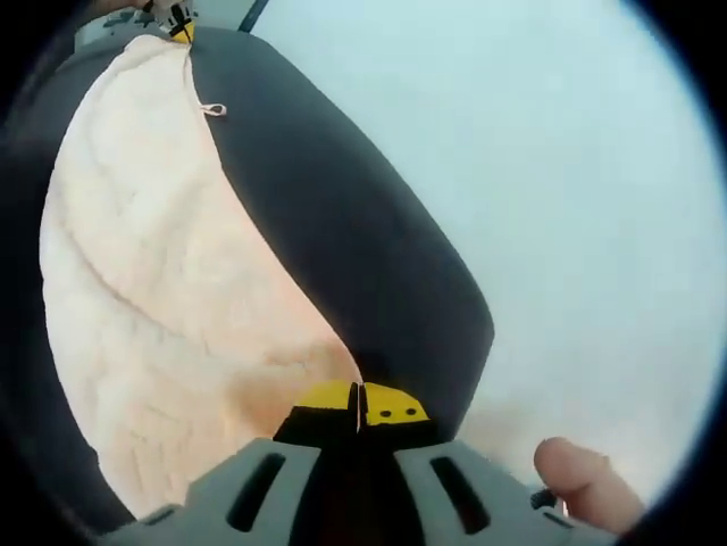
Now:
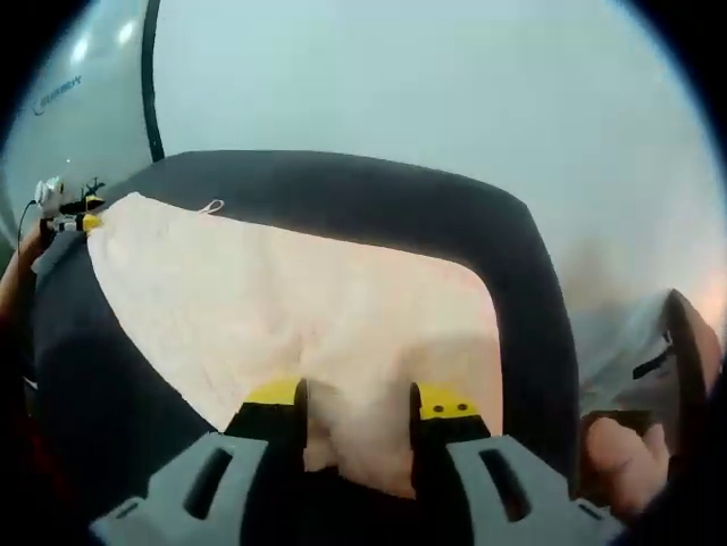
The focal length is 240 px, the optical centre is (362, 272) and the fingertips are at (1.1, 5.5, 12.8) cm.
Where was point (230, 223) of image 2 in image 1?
[205, 138]
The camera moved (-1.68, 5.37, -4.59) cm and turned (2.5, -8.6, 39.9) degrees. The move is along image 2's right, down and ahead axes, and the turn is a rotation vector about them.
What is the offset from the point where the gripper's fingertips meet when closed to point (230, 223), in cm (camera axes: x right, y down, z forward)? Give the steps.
Match in image 1: (205, 138)
Lens distortion: too large to triangulate
Estimated depth ≈ 23.5 cm
Right of the camera ≈ -14.8 cm
Down from the camera ≈ -5.5 cm
Offset = (right, down, depth) − fingertips = (-14.8, -5.5, 23.5) − (1.1, 5.5, 12.8) = (-15.9, -11.0, 10.7) cm
Would the fingertips close on that exact spot? no
